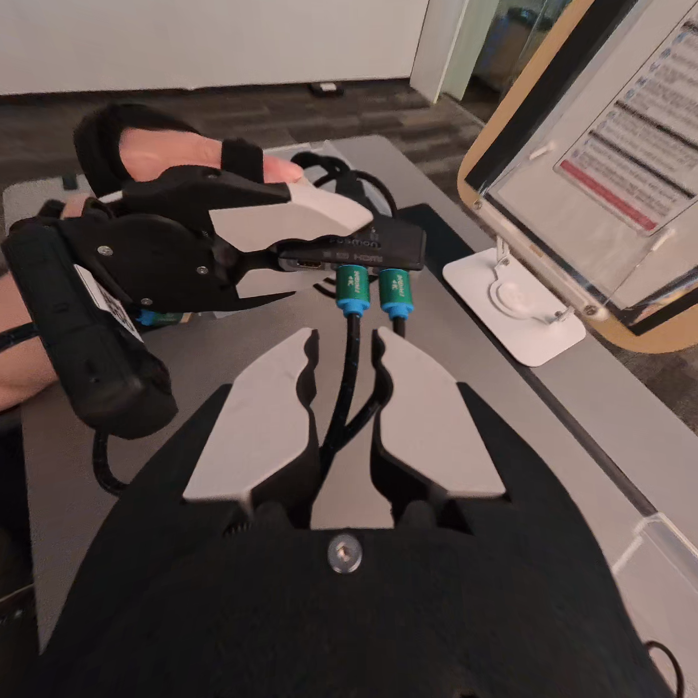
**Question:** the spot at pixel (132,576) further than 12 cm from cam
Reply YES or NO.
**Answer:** NO

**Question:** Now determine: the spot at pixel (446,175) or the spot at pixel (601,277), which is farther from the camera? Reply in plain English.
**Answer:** That would be the spot at pixel (446,175).

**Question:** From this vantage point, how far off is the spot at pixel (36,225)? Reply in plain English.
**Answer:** I'd estimate 14.0 cm.

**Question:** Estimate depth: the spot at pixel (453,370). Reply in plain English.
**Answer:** Roughly 42.3 cm.

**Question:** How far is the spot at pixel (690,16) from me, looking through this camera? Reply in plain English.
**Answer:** 24.8 cm, roughly.

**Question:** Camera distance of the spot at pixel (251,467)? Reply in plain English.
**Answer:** 6.9 cm, roughly.

